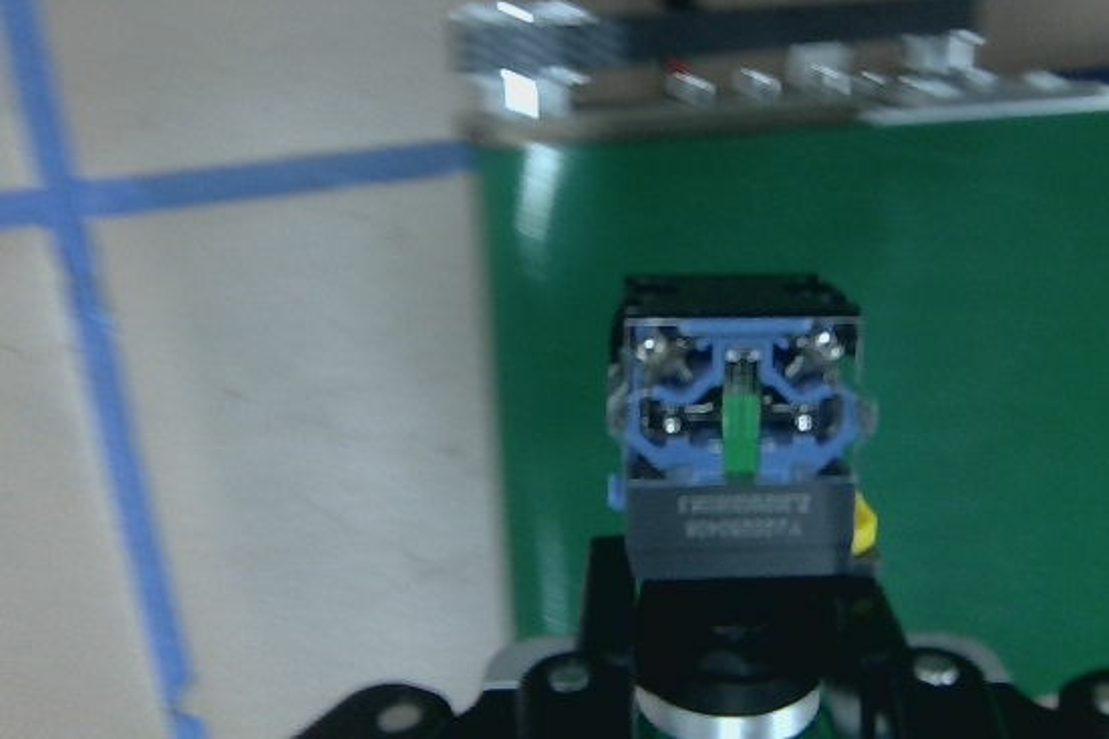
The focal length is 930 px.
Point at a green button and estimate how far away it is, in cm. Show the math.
Position in the image: (737, 456)
Endpoints: (741, 391), (741, 476)
Apparent size = 476 - 391 = 85 px
Physical size: about 1.3 cm
Distance from the camera = focal length * physical size / apparent size = 930 * 1.3 / 85 = 14.2 cm
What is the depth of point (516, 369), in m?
0.224
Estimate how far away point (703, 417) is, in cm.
13.5
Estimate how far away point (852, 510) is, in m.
0.135
